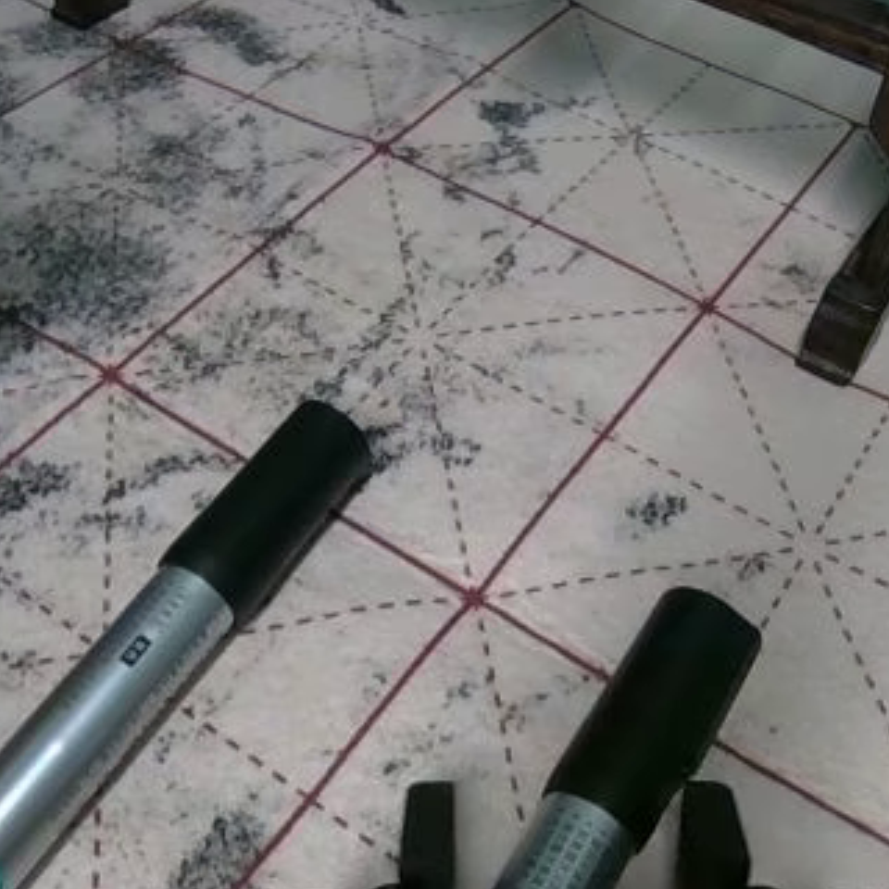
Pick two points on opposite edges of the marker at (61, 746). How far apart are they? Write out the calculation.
Real span ≈ 1.6 cm
Endpoints: (29, 718), (105, 783)
Span in the image = √((105 − 29)² + (783 − 718)²) = 100 px
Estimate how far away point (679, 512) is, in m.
0.228
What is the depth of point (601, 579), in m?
0.217
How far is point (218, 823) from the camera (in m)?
0.184
